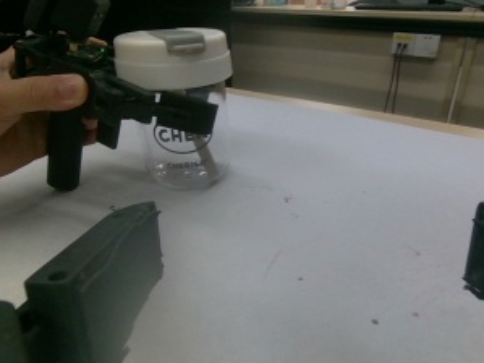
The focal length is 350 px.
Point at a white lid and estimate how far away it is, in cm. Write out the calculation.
Position in the image: (169, 60)
Endpoints: (115, 63), (228, 55)
Apparent size = sqrt((228 - 115)**2 + (63 - 55)**2) = 113 px
True size ~ 7.6 cm
Depth = focal length * true size / apparent size = 350 * 7.6 / 113 = 23.5 cm
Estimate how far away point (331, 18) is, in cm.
143.0
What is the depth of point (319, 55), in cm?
151.6
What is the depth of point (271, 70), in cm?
165.3
